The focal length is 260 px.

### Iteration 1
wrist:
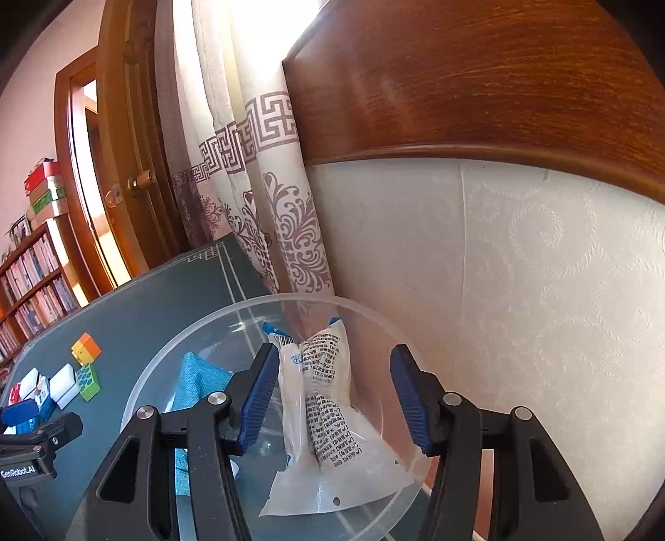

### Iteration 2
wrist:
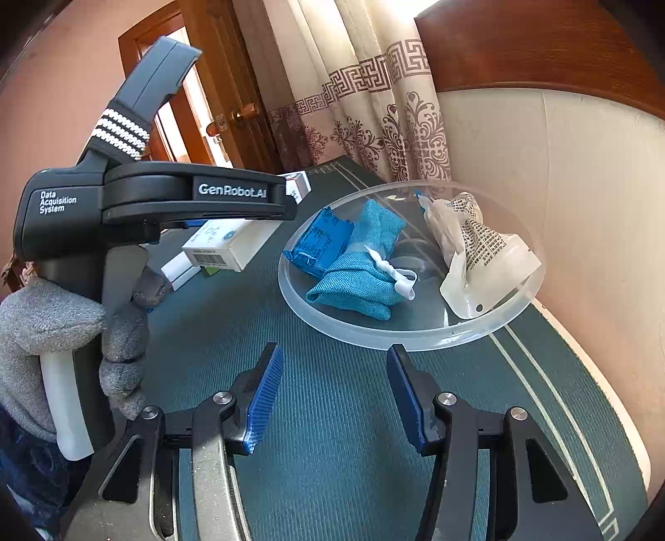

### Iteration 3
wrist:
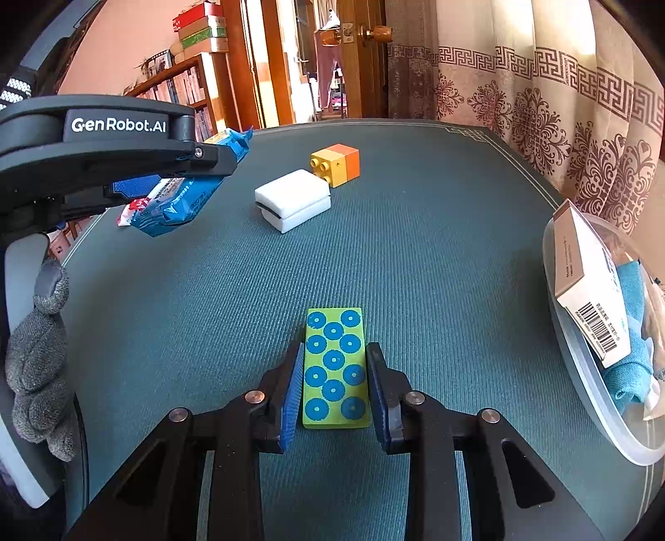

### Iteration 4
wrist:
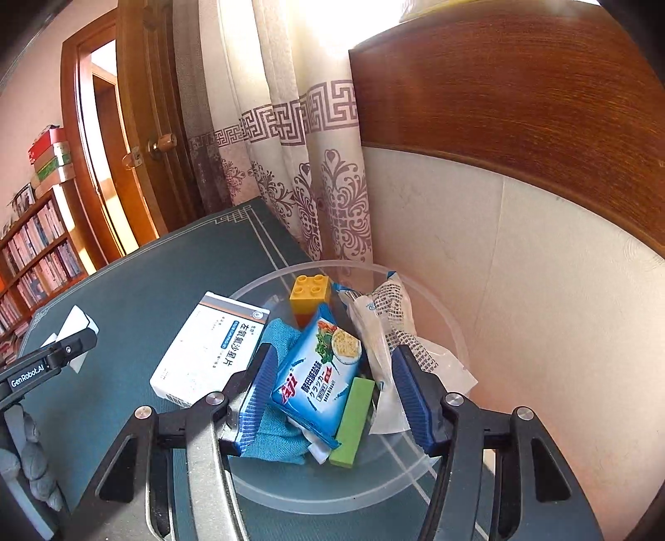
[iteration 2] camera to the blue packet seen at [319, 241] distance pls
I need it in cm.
21.6
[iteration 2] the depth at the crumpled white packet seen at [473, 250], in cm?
16.4
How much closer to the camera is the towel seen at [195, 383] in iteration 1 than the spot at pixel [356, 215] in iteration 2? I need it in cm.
15.0
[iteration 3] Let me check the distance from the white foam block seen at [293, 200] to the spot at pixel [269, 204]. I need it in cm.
2.1
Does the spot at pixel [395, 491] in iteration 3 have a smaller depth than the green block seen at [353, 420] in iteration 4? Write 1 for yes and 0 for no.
1
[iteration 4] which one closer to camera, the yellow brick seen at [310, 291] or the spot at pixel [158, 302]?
yellow brick seen at [310, 291]
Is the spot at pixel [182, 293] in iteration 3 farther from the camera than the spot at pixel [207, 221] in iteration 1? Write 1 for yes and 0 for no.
0
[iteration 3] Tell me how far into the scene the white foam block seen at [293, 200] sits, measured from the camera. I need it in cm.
19.2
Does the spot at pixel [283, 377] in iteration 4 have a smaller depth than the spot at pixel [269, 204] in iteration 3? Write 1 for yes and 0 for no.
1
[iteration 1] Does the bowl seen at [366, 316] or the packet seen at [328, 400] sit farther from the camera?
bowl
